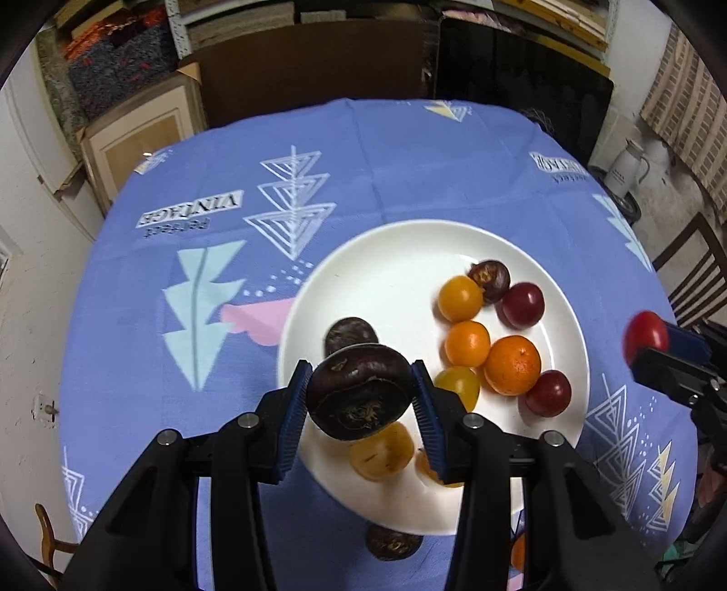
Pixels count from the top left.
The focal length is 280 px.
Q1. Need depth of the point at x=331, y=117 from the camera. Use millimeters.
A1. 412 millimeters.

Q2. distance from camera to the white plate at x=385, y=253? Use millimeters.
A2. 243 millimeters.

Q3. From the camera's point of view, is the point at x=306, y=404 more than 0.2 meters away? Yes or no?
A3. No.

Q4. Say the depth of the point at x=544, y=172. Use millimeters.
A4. 343 millimeters.

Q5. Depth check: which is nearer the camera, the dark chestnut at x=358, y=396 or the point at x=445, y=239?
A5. The dark chestnut at x=358, y=396.

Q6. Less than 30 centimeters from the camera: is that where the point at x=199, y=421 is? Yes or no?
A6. Yes.

